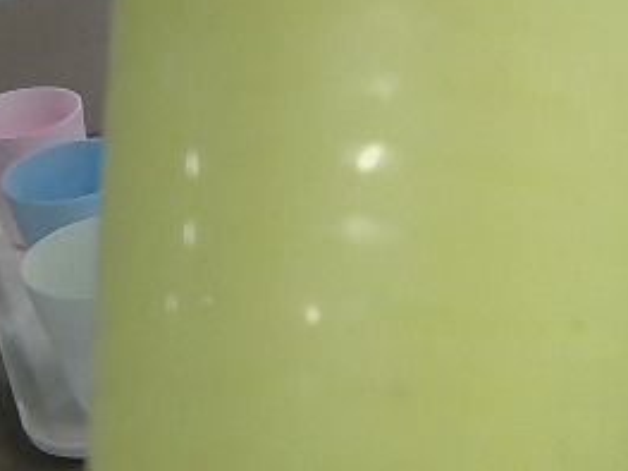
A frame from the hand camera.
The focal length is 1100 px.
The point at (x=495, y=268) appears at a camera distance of 11.7 cm.
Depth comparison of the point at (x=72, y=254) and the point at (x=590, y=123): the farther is the point at (x=72, y=254).
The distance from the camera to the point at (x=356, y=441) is 11.7 cm.
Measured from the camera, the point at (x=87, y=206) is 60.4 cm away.
